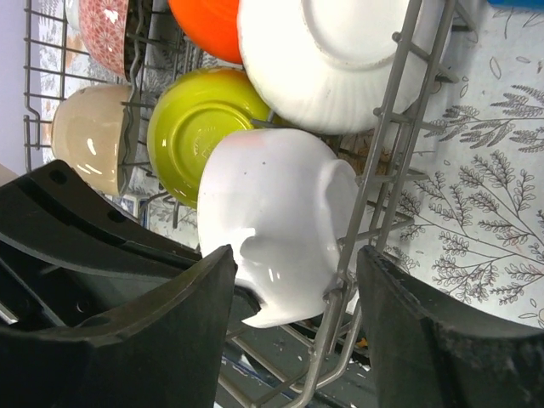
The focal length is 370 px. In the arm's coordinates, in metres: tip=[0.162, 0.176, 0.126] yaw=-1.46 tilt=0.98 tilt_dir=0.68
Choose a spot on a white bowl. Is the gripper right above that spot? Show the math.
White bowl: at (279, 189)
Spot straight below the gripper: (313, 248)
Offset right in the picture ≈ -0.011 m
Offset up in the picture ≈ 0.026 m
Picture right, in the arm's axes = (cos(yaw), sin(yaw)) = (cos(-1.46), sin(-1.46)) = (0.111, -0.994)
Picture up, in the arm's axes = (-sin(yaw), cos(yaw)) = (0.994, 0.111)
Move = offset right × picture right + offset up × picture up = -0.011 × (0.111, -0.994) + 0.026 × (0.994, 0.111) = (0.025, 0.014) m
New position = tip + move = (0.162, 0.176) + (0.025, 0.014) = (0.187, 0.190) m
Distance to move = √(0.025² + 0.014²) = 0.029 m
Lined up (within 0.02 m)? 0.029 ≥ 0.02, so no
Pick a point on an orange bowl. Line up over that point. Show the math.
Orange bowl: at (206, 17)
Spot straight below the gripper: (313, 248)
Offset right in the picture ≈ -0.100 m
Offset up in the picture ≈ 0.131 m
Picture right, in the arm's axes = (cos(yaw), sin(yaw)) = (cos(-1.46), sin(-1.46)) = (0.111, -0.994)
Picture up, in the arm's axes = (-sin(yaw), cos(yaw)) = (0.994, 0.111)
Move = offset right × picture right + offset up × picture up = -0.100 × (0.111, -0.994) + 0.131 × (0.994, 0.111) = (0.119, 0.114) m
New position = tip + move = (0.162, 0.176) + (0.119, 0.114) = (0.281, 0.290) m
Distance to move = √(0.119² + 0.114²) = 0.165 m
Lined up to begin with (within 0.02 m)? 0.165 ≥ 0.02, so no
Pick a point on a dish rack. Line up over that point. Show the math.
Dish rack: at (384, 178)
Spot straight below the gripper: (313, 248)
Offset right in the picture ≈ 0.018 m
Offset up in the picture ≈ 0.030 m
Picture right, in the arm's axes = (cos(yaw), sin(yaw)) = (cos(-1.46), sin(-1.46)) = (0.111, -0.994)
Picture up, in the arm's axes = (-sin(yaw), cos(yaw)) = (0.994, 0.111)
Move = offset right × picture right + offset up × picture up = 0.018 × (0.111, -0.994) + 0.030 × (0.994, 0.111) = (0.032, -0.015) m
New position = tip + move = (0.162, 0.176) + (0.032, -0.015) = (0.194, 0.161) m
Distance to move = √(0.032² + (-0.015)²) = 0.035 m
Lined up to begin with (within 0.02 m)? 0.035 ≥ 0.02, so no
